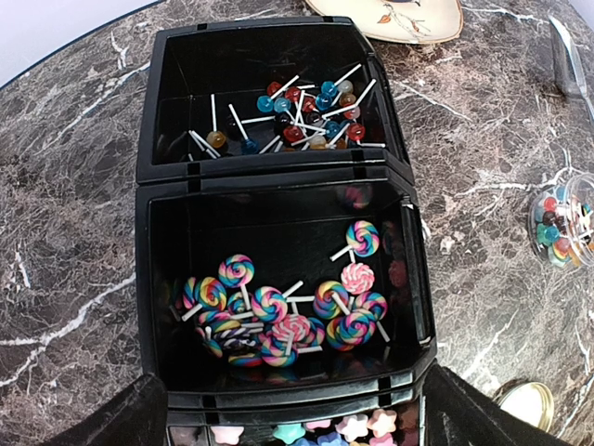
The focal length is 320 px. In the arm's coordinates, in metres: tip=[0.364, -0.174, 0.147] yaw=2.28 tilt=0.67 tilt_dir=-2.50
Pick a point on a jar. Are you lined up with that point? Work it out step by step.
Jar: pixel (560, 216)
Spot straight below the gripper: (287, 348)
Offset right in the image: about 0.249 m
Offset up in the image: about 0.087 m
Image right, in the arm's axes = (cos(yaw), sin(yaw)) = (cos(2.28), sin(2.28)) = (-0.651, 0.759)
Image up, in the arm's axes = (-sin(yaw), cos(yaw)) = (-0.759, -0.651)
Move = offset right * image right + offset up * image up = 0.249 * (-0.651, 0.759) + 0.087 * (-0.759, -0.651) = (-0.228, 0.132) m
Goal = tip + move = (0.364, -0.174) + (-0.228, 0.132) = (0.136, -0.042) m
Distance to move = sqrt((-0.228)^2 + 0.132^2) = 0.263 m
Lined up (within 0.02 m)? 0.263 >= 0.02, so no
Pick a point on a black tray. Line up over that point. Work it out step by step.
Black tray: pixel (232, 59)
Spot straight below the gripper: (287, 348)
Offset right in the image: about -0.041 m
Offset up in the image: about 0.208 m
Image right, in the arm's axes = (cos(yaw), sin(yaw)) = (cos(2.28), sin(2.28)) = (-0.651, 0.759)
Image up, in the arm's axes = (-sin(yaw), cos(yaw)) = (-0.759, -0.651)
Move = offset right * image right + offset up * image up = -0.041 * (-0.651, 0.759) + 0.208 * (-0.759, -0.651) = (-0.131, -0.167) m
Goal = tip + move = (0.364, -0.174) + (-0.131, -0.167) = (0.233, -0.341) m
Distance to move = sqrt((-0.131)^2 + (-0.167)^2) = 0.212 m
Lined up before the move (within 0.02 m)? 0.212 >= 0.02, so no
